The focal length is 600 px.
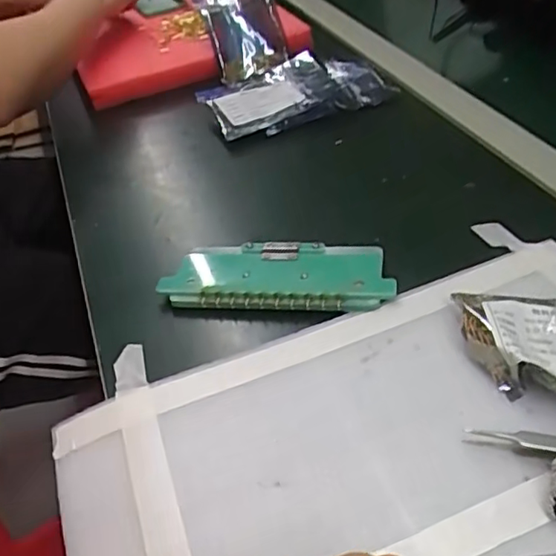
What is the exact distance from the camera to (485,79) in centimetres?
115.0

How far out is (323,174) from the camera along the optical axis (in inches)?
20.63

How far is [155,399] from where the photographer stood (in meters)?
0.337

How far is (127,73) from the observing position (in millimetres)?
659

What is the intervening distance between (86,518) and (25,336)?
1.380 ft

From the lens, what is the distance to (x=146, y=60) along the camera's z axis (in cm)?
67.8

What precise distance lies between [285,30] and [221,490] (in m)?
0.536

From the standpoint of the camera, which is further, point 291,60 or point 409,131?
point 291,60

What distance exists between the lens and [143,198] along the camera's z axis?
517mm

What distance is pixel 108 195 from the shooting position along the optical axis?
0.538 m

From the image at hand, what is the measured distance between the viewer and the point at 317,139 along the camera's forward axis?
551 mm

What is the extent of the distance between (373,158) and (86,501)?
378 mm

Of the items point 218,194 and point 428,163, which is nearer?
point 218,194

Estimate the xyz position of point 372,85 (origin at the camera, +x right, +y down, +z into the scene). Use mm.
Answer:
(94, -193, 598)

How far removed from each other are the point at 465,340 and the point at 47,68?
583 mm

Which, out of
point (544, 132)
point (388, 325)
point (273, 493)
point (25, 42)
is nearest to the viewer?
point (273, 493)

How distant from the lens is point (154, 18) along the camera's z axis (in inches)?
31.70

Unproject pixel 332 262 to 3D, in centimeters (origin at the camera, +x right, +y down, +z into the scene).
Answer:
(3.7, -1.0, 40.3)

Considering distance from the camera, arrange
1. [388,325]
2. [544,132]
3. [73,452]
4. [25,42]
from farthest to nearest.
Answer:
[544,132], [25,42], [388,325], [73,452]

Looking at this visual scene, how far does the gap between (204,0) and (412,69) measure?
66.0 cm

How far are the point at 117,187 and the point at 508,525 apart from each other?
413 mm

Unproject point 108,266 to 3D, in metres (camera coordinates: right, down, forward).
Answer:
(-0.134, -0.009, 0.471)
